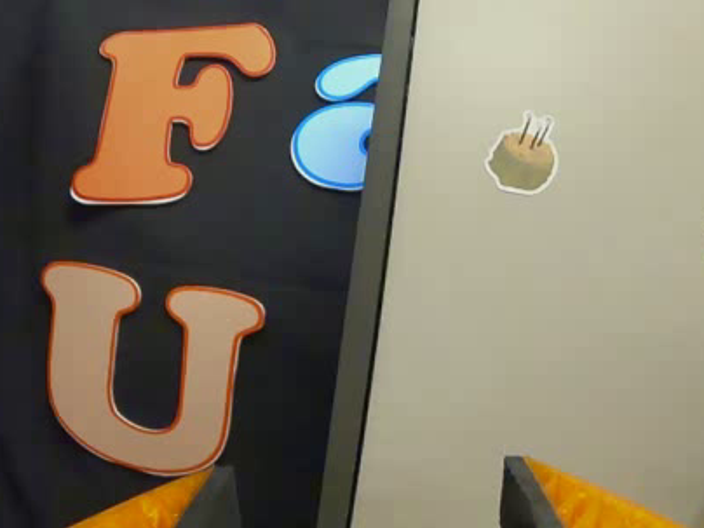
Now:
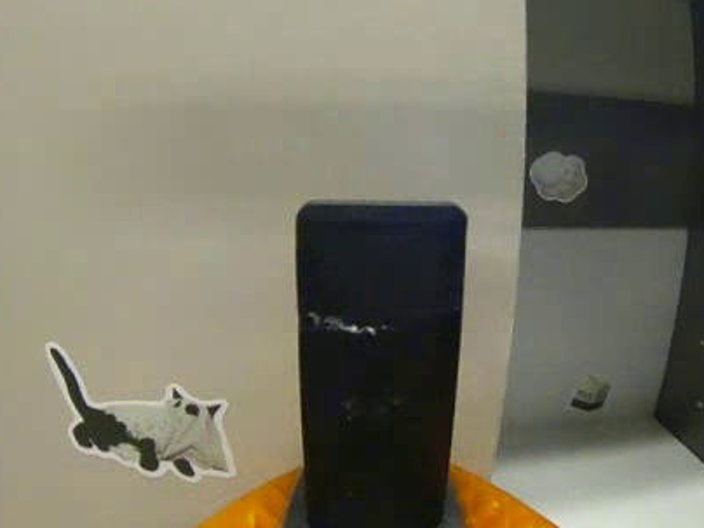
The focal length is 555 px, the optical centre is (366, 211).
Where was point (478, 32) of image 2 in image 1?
out of view
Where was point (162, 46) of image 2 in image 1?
[686, 367]
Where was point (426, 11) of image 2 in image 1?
out of view
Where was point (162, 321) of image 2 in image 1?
[662, 487]
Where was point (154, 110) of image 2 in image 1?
[679, 396]
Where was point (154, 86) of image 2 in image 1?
[681, 385]
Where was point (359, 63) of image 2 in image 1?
out of view
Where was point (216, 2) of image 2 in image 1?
out of view
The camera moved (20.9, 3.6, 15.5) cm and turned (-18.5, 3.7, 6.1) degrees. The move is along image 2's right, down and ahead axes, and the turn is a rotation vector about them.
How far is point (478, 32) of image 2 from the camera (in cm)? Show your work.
In image 1: out of view, so can't triangulate
Estimated depth: about 12.5 cm
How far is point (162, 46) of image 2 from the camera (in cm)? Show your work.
In image 1: (686, 367)
Lens distortion: too large to triangulate
Estimated depth: about 12.4 cm
